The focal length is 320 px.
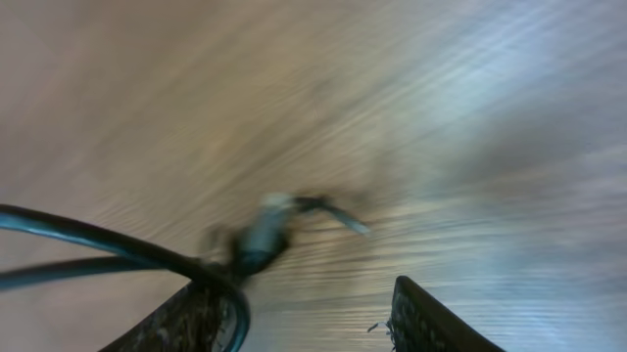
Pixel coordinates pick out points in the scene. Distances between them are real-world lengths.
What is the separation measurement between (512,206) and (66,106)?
2.131ft

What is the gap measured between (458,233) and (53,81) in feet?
2.176

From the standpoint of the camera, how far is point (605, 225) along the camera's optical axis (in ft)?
0.649

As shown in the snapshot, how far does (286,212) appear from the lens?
32.4cm

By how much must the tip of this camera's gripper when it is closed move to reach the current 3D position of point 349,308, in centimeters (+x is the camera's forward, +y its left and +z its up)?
(20.7, -3.7, -9.3)

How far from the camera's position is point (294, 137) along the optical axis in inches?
12.08

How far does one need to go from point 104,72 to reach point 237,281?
35.8cm

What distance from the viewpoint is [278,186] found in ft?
1.063

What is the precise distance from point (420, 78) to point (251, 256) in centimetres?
25.3

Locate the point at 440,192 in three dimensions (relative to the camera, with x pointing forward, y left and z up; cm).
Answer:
(24.5, -10.0, -1.4)

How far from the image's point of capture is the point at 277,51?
30.3 cm

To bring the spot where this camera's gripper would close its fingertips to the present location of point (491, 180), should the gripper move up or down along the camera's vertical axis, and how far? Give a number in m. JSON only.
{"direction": "up", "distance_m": 0.031}

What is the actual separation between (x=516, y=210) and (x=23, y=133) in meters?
0.843

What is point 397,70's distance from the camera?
0.249m

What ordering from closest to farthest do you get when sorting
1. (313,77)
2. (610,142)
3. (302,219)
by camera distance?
(610,142) < (313,77) < (302,219)

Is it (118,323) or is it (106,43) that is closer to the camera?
(106,43)

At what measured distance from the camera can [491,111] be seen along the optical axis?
22.1 centimetres

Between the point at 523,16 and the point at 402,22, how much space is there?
0.079 meters

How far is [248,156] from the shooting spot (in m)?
0.339

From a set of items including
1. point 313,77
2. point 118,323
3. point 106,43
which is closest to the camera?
point 313,77

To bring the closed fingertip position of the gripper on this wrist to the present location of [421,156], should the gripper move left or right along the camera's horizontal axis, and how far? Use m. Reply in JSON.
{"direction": "right", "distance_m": 0.087}

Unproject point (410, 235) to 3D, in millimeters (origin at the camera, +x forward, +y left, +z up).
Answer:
(262, -83, -50)

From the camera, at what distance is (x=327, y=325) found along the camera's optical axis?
1.042 feet

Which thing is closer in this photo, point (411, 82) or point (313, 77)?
point (411, 82)

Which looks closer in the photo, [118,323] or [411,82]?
[411,82]

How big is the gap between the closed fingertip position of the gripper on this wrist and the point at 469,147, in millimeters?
187

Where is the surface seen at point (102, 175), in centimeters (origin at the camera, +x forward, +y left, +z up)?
(50.0, 33.0, -0.2)
